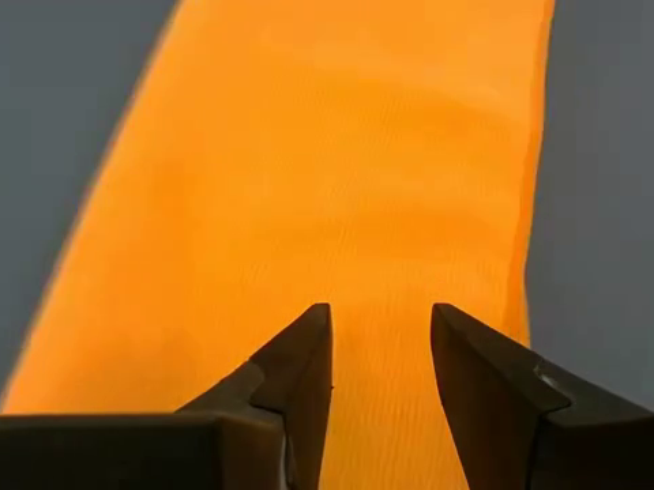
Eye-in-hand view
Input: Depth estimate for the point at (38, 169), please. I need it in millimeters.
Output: 171 mm.
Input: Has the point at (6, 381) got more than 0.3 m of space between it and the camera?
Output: No.
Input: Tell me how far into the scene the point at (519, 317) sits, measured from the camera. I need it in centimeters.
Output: 15.1 cm.
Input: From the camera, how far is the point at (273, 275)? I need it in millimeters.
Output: 154 mm.
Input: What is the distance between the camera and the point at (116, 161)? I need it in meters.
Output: 0.170 m.
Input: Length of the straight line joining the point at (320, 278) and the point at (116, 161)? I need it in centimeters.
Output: 9.1 cm.
